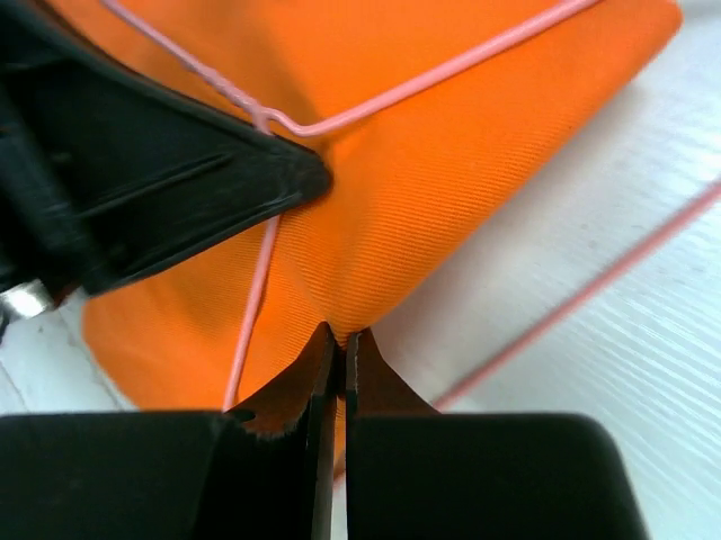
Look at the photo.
Operator: I want to know how far point <528, 47> is from the camera. Use m. Return JSON.
Robot: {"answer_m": 0.140}
Operator: Seen from the camera, which is farther off, point <699, 136> or point <470, 333>? Return JSON.
Robot: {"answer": "point <470, 333>"}
Operator: What's the depth of point <297, 303> in this frame? Use m. Return JSON.
Robot: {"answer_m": 0.171}
Operator: Compute the depth of point <639, 105> in camera coordinates. Use m. Return JSON.
Robot: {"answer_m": 0.152}
Operator: Check: point <593, 223> nearer than 0.2 metres to camera? Return JSON.
Robot: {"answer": true}
Operator: From the camera, how far is point <691, 306>? Use m. Return JSON.
Robot: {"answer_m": 0.143}
